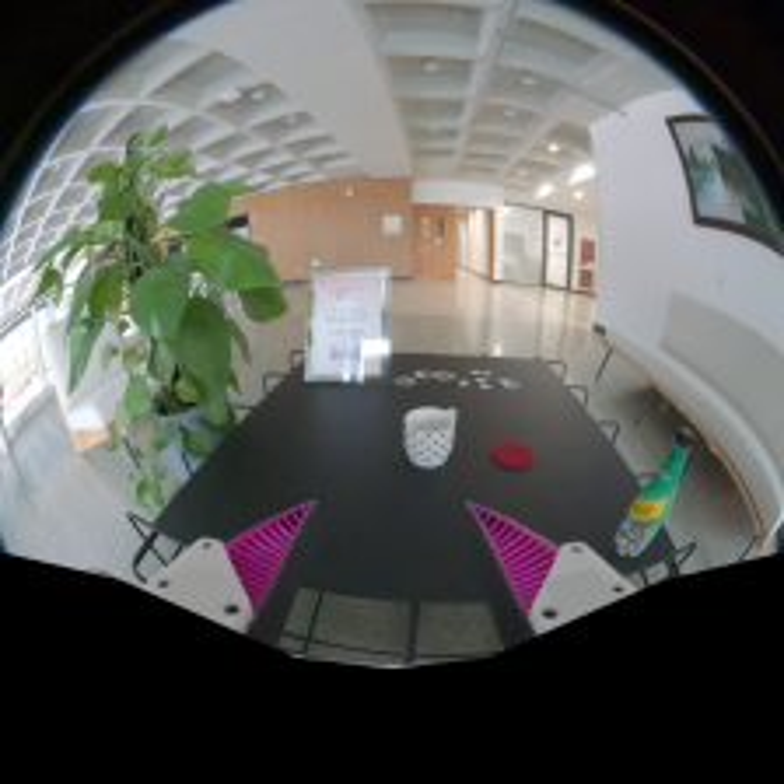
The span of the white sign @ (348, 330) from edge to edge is 8.6 inches.
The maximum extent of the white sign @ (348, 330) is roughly 12.7 inches.
